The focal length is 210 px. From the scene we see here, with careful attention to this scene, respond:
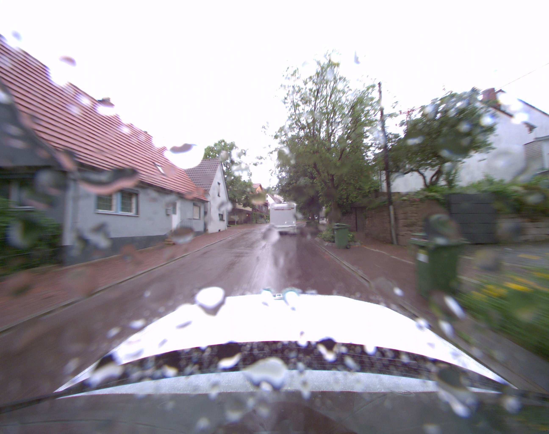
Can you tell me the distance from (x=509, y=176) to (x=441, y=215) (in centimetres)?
1046

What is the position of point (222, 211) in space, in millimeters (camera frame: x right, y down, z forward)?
(-5948, -465, 21831)

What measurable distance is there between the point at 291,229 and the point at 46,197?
1353 centimetres

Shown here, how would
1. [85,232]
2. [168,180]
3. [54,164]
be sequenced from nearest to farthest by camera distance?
[54,164] → [85,232] → [168,180]

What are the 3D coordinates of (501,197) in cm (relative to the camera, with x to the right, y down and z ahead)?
(1005, -82, 925)

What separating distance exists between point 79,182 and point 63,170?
1.61 feet

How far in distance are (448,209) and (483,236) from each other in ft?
6.04

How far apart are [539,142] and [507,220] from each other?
988 cm

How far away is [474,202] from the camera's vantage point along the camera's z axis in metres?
9.14

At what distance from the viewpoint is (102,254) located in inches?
299

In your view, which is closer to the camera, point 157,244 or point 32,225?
point 32,225

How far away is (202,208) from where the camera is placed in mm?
16494

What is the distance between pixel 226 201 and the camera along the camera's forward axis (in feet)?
75.5

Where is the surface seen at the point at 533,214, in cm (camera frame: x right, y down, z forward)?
(1141, -4, 920)

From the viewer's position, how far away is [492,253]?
22.4 feet

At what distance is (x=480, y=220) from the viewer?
9.11 metres

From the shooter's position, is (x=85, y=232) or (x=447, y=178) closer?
(x=85, y=232)

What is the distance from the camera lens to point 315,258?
7432 millimetres

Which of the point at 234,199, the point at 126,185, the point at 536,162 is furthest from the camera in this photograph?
the point at 234,199

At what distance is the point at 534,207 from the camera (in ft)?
29.2

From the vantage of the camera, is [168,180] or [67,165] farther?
[168,180]

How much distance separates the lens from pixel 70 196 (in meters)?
6.52

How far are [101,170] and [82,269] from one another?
3.40m
